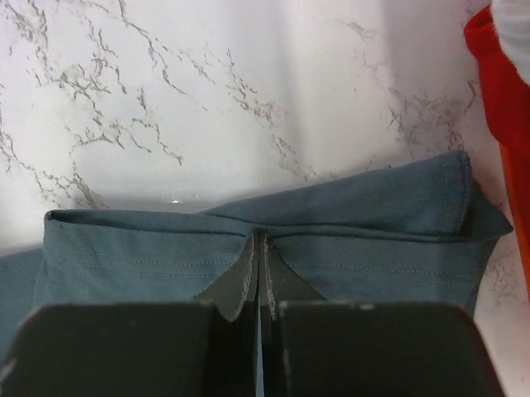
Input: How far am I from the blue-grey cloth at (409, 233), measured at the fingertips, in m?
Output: 0.066
